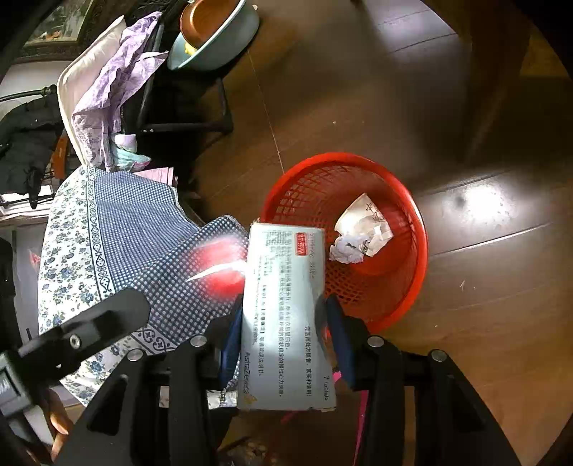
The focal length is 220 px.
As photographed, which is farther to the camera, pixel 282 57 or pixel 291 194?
pixel 282 57

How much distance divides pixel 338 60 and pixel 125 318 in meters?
0.546

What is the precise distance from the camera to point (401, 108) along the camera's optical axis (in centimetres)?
30.0

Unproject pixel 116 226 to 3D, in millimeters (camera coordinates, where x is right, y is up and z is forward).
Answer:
(-340, 36, 342)

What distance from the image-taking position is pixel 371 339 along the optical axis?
7.7 cm

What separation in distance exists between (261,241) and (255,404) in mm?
90

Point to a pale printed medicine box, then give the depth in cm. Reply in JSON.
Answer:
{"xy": [286, 305], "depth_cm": 10.6}

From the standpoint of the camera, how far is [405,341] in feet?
1.124

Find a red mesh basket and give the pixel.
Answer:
(336, 157)

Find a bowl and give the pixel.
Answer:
[211, 29]

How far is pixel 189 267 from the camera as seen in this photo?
0.876 ft

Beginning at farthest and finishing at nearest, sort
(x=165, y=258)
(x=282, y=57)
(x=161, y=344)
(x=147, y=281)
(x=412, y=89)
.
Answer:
(x=282, y=57) → (x=412, y=89) → (x=165, y=258) → (x=147, y=281) → (x=161, y=344)

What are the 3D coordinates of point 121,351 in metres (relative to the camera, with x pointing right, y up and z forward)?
(-0.174, -0.112, 0.162)

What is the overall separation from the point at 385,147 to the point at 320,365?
36.5cm

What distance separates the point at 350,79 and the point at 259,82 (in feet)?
0.901

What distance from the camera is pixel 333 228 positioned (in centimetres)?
37.6

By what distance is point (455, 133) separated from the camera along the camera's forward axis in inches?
9.85

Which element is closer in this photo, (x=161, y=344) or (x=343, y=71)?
(x=161, y=344)

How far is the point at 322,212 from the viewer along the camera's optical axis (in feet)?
1.133

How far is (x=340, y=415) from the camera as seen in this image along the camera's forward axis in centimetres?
43.8
